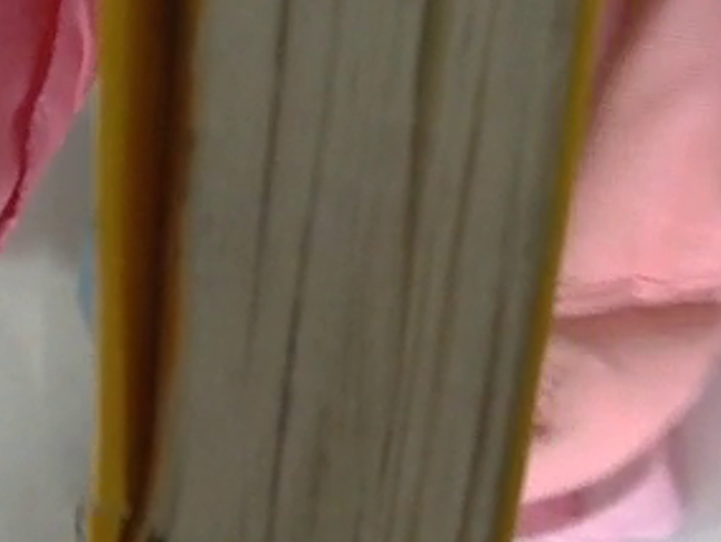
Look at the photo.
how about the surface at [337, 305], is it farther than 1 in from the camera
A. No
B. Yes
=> B. Yes
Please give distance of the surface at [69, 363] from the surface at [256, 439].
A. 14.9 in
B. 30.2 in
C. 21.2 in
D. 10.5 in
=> B. 30.2 in
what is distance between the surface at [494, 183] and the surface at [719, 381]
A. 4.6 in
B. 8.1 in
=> B. 8.1 in
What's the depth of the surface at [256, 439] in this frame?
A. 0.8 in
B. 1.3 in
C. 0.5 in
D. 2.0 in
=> D. 2.0 in
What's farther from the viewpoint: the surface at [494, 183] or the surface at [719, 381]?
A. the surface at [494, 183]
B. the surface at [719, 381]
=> B. the surface at [719, 381]
